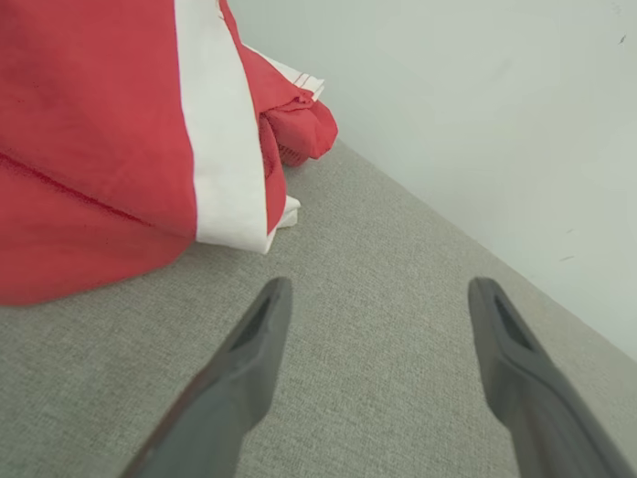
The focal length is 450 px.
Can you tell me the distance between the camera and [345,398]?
21.9cm

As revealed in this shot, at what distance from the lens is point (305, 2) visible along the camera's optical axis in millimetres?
519

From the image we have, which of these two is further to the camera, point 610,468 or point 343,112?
point 343,112

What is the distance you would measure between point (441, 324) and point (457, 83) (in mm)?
342

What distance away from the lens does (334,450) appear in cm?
20.0

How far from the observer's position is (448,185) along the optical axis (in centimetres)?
58.9

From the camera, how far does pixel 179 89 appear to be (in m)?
0.174

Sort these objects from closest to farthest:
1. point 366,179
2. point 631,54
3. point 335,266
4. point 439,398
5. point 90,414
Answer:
point 90,414, point 439,398, point 335,266, point 366,179, point 631,54

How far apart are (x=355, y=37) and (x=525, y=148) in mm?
247

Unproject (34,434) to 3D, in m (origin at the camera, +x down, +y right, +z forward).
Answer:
(0.066, -0.095, 0.158)

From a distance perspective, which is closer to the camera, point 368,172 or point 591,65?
point 368,172

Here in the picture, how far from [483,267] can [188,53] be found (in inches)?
12.30

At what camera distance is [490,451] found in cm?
24.1

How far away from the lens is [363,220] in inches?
13.05

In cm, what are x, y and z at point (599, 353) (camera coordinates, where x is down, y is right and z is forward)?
(11.6, 28.2, 42.0)

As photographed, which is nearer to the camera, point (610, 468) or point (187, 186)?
point (610, 468)

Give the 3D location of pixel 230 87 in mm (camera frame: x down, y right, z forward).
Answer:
(-63, -36, 193)

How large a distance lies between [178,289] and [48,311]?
0.051m

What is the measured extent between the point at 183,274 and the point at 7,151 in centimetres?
8.9

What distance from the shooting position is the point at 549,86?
0.494 meters

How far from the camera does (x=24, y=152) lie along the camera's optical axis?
15.2 cm

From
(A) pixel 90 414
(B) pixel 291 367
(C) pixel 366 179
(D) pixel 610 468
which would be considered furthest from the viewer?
(C) pixel 366 179
